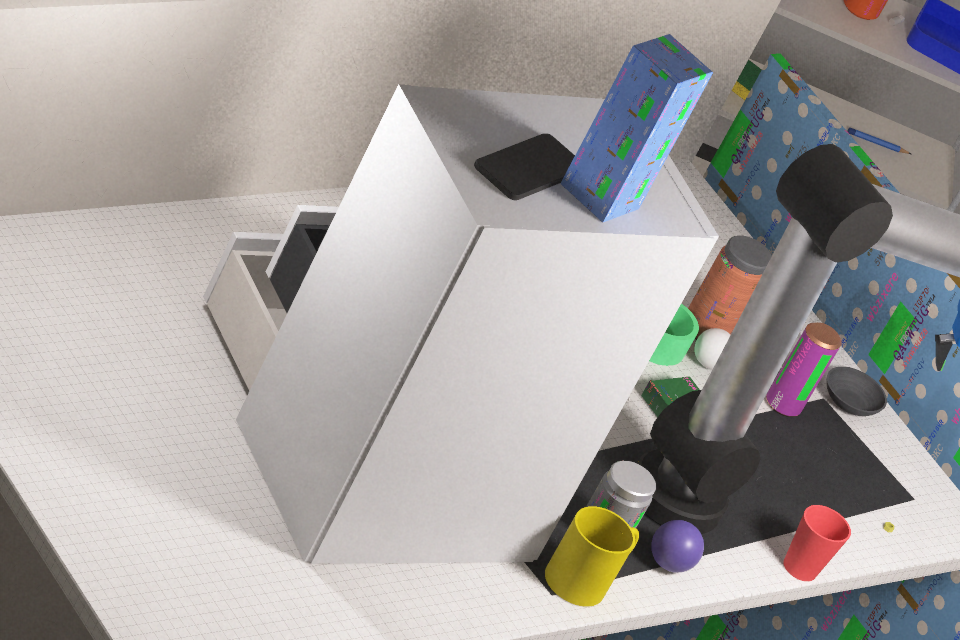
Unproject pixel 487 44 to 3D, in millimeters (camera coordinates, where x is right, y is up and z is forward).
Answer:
(10, 370, 5329)

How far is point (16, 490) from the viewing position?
15.278 feet

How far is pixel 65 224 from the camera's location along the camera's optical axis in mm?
5078

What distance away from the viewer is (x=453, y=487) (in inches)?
187.65

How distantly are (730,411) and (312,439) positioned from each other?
0.57 meters

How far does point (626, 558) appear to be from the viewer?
488.9cm

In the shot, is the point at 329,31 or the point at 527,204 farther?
the point at 329,31

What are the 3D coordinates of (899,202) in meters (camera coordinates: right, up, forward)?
(0.515, 0.144, 4.872)

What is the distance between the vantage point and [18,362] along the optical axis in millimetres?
4833

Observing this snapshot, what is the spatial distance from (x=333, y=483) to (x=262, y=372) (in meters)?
0.22

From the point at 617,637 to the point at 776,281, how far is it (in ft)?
4.46

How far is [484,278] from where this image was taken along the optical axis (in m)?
4.52

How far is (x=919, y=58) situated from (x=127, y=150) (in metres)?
1.74

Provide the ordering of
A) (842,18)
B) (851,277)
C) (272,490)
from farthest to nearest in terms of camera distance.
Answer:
(842,18) > (851,277) > (272,490)

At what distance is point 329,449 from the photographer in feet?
15.48

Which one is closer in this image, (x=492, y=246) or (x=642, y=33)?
(x=492, y=246)

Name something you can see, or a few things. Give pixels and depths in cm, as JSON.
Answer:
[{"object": "cup", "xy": [816, 542], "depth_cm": 507.7}, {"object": "mug", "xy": [590, 556], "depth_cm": 485.8}]

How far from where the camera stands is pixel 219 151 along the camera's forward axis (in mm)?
5183
